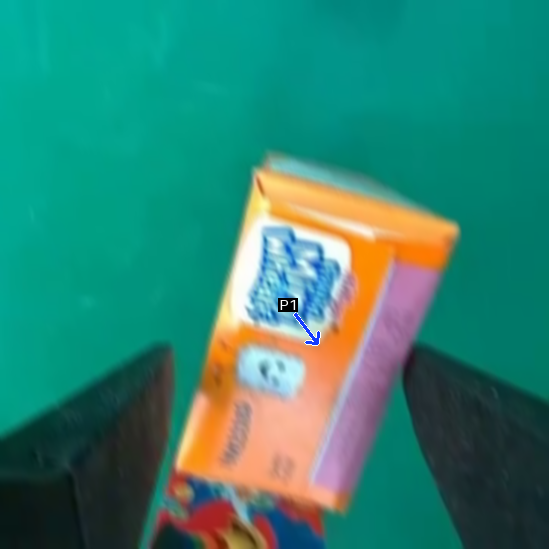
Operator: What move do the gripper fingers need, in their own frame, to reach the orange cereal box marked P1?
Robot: Right by 0.5 cm, up by 0.9 cm and back by 0.7 cm
